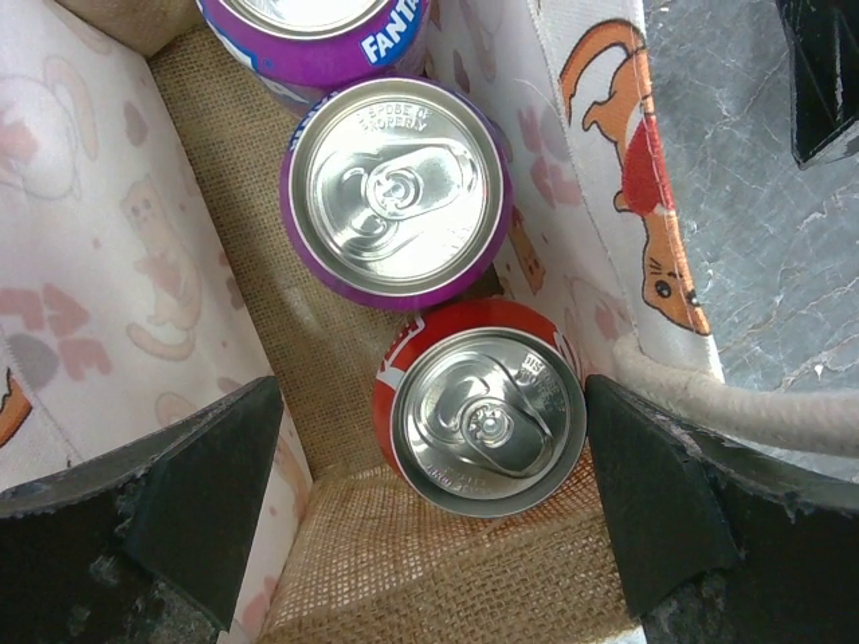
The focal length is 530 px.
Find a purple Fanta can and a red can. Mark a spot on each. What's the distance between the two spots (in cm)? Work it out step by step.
Purple Fanta can: pixel (316, 34), depth ≈ 12.7 cm
Red can: pixel (481, 419), depth ≈ 13.8 cm
Offset in the image plane ≈ 10.4 cm
Depth offset = 13.8 − 12.7 = 1.1 cm
Distance = √(offset in the image plane² + depth offset²) = √(10.4² + 1.1²) = 10.5 cm
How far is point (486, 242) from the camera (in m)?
0.134
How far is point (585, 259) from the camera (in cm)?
13.7
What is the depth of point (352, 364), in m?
0.249
